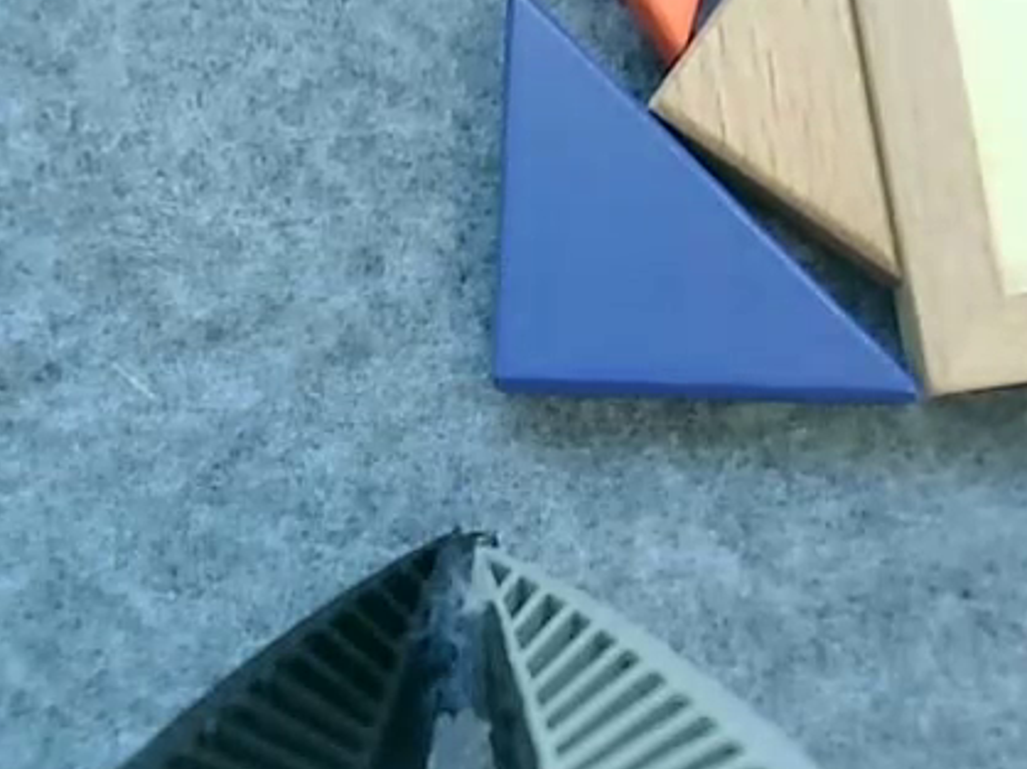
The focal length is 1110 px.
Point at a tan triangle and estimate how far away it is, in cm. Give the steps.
Location: (767, 97)
Endpoints: (655, 109), (860, 72)
Apparent span = √((860 - 655)² + (109 - 72)²) = 208 px
Actual span ≈ 2.2 cm
Distance from the camera = focal length · actual span / apparent span = 1110 · 2.2 / 208 = 11.7 cm
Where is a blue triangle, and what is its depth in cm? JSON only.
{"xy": [642, 288], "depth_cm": 12.0}
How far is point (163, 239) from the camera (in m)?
0.14
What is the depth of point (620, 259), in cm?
12.0
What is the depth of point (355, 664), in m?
0.10
